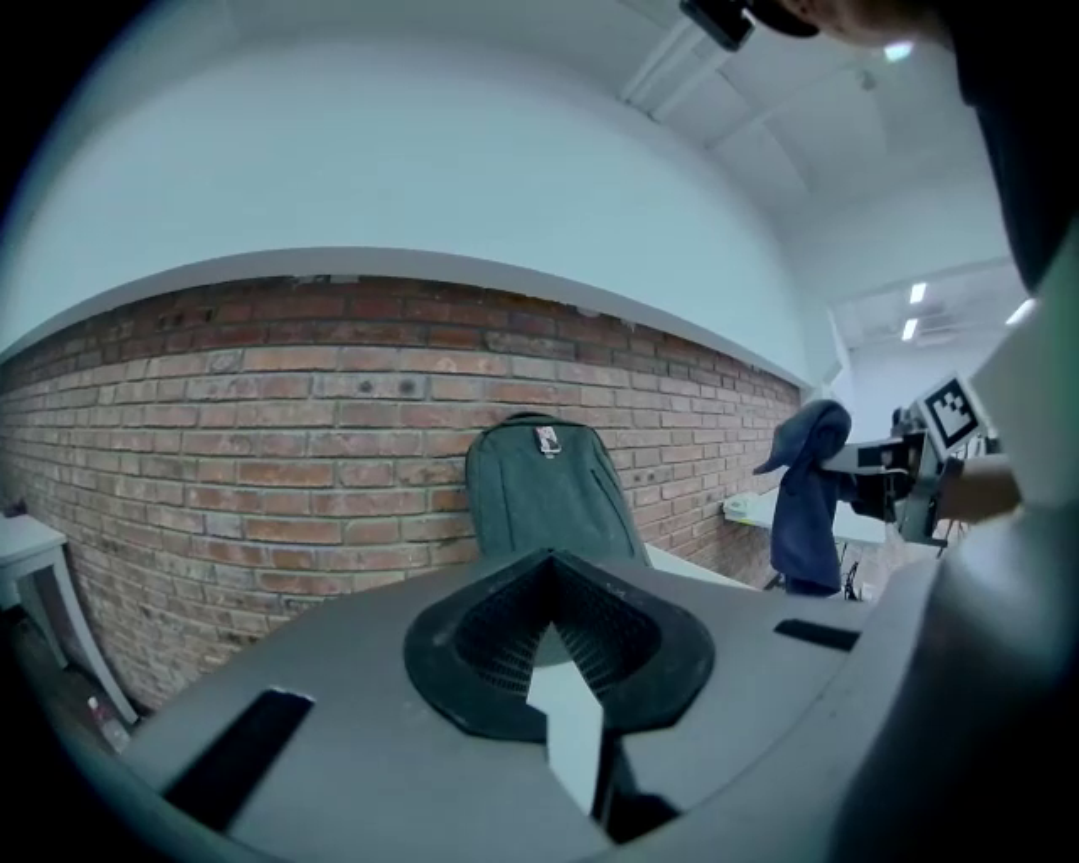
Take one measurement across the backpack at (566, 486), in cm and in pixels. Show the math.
Real size ~ 27.4 cm
Edge pixels: (466, 481), (621, 490)
Size in pixels = sqrt((621 - 466)**2 + (490 - 481)**2) = 155 px
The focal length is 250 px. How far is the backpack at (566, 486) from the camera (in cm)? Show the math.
Distance from the camera = focal length * real size / size in pixels = 250 * 27.4 / 155 = 44.2 cm
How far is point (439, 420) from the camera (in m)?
0.508
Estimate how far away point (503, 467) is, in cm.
43.4
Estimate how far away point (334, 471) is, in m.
0.417
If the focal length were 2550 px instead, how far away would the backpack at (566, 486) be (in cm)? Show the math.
Distance from the camera = focal length * real size / size in pixels = 2550 * 27.4 / 155 = 450.8 cm
